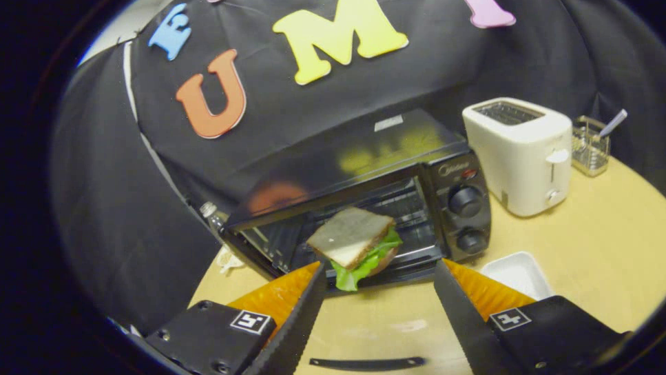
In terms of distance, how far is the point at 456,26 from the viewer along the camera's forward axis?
1.302 ft

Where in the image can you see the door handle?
[368, 362]

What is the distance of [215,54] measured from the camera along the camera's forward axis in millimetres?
582

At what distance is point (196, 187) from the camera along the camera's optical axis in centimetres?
90.7

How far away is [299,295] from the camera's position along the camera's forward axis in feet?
0.359

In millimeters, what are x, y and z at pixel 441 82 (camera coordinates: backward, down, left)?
(-508, -345, -299)

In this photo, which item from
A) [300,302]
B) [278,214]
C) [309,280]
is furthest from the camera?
[278,214]

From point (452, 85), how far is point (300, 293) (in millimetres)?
663

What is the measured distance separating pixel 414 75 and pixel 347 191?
521 mm

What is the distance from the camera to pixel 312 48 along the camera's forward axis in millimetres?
556

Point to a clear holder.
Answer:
(590, 147)

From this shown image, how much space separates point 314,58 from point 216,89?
39.0 centimetres

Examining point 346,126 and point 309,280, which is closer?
point 309,280

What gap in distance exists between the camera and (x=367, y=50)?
527mm

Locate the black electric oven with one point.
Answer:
[354, 154]

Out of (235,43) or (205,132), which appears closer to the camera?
(235,43)

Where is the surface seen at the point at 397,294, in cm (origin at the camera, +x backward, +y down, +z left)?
(-27.8, 18.0, -8.8)

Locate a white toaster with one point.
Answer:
(521, 154)

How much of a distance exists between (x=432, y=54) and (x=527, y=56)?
345 millimetres

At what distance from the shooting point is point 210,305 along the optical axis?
8.0 centimetres

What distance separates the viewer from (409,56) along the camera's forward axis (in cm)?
49.7

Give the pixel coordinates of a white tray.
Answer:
[517,271]
